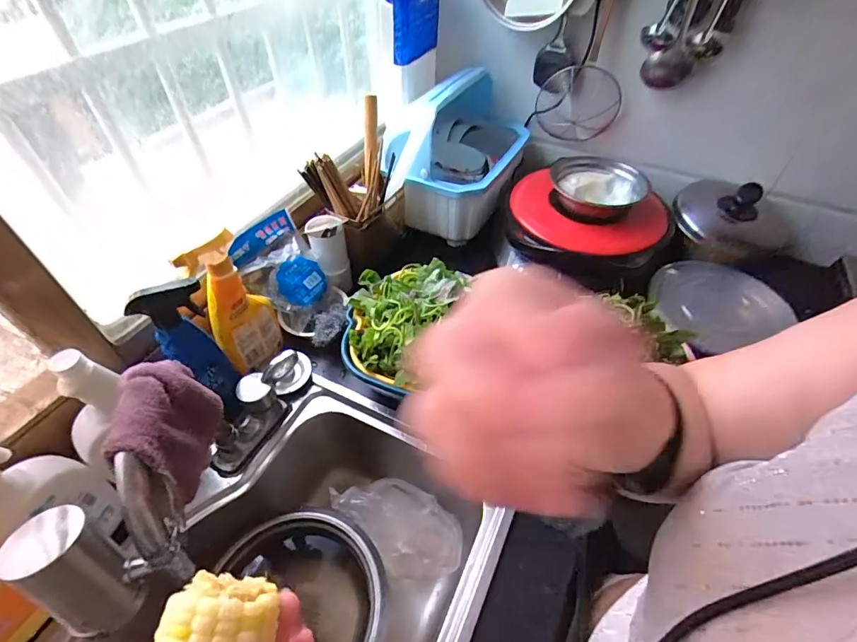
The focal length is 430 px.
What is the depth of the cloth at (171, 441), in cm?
40.2
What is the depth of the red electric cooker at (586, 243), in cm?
86.2
